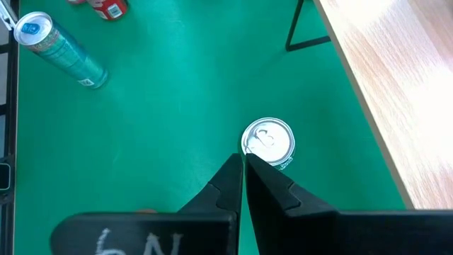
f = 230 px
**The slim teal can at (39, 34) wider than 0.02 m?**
yes

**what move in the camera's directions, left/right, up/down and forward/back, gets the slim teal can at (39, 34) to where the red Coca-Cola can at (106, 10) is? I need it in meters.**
right by 0.019 m, up by 0.097 m, forward by 0.131 m

